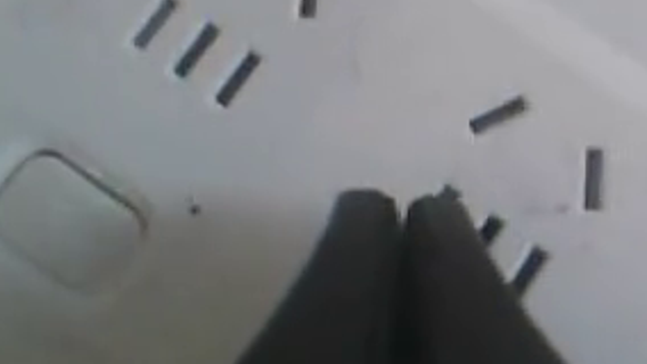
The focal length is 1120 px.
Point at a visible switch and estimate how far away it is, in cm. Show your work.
Position in the image: (64, 217)
Edges: (5, 180), (125, 263)
Apparent size = sqrt((125 - 5)^2 + (263 - 180)^2) = 146 px
Actual size ≈ 2.0 cm
Distance from the camera = focal length * actual size / apparent size = 1120 * 2.0 / 146 = 15.3 cm
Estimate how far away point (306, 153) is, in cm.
15.3
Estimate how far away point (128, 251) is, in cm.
15.1
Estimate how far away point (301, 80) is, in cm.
15.6
